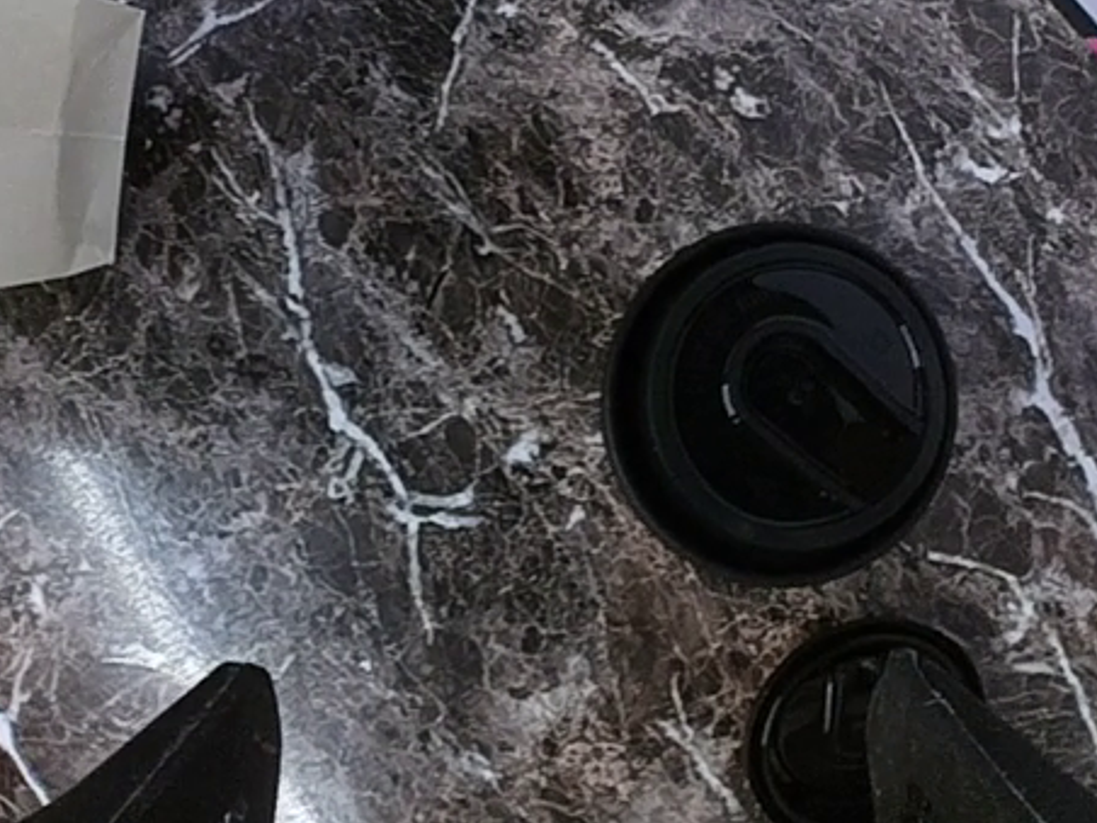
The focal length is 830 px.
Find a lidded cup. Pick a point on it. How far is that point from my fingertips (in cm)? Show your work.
Where the fingertips would meet: at (574, 714), depth: about 9.4 cm
Lidded cup: at (782, 401), depth: about 18.1 cm
Forward = object depth - fingertip depth = 18.1 - 9.4 = 8.7 cm
Right of the fingertips: about 4.7 cm
Down from the fingertips: about -2.8 cm
Straight-line distance = sqrt(forward^2 + right^2 + down^2) = sqrt(8.7^2 + 4.7^2 + (-2.8)^2) = 10.3 cm
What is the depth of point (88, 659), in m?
0.277
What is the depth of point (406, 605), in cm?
28.5
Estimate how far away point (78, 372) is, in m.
0.306
